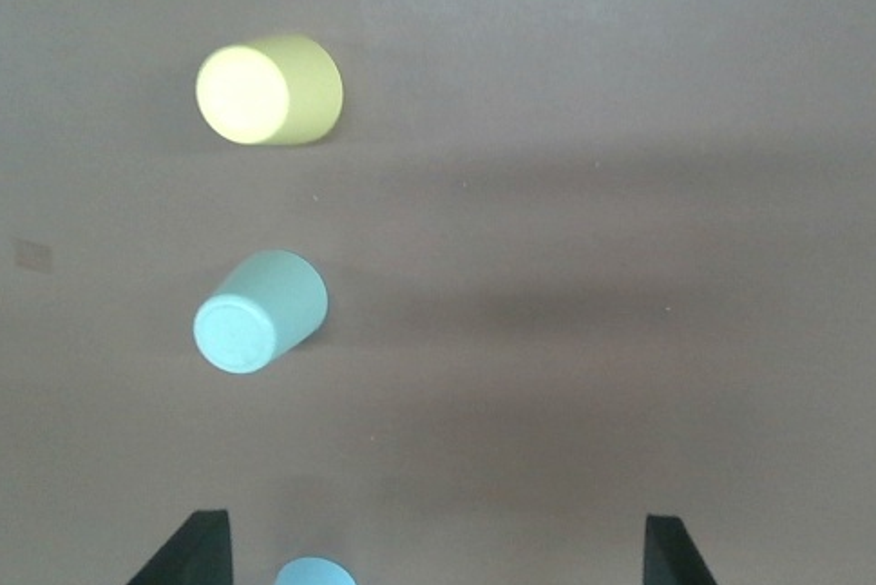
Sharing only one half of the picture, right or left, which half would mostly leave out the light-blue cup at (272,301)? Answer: right
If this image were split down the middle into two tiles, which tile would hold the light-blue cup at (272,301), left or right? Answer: left
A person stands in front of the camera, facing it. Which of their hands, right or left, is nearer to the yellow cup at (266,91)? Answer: right
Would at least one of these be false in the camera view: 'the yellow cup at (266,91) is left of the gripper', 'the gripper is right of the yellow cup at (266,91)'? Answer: no
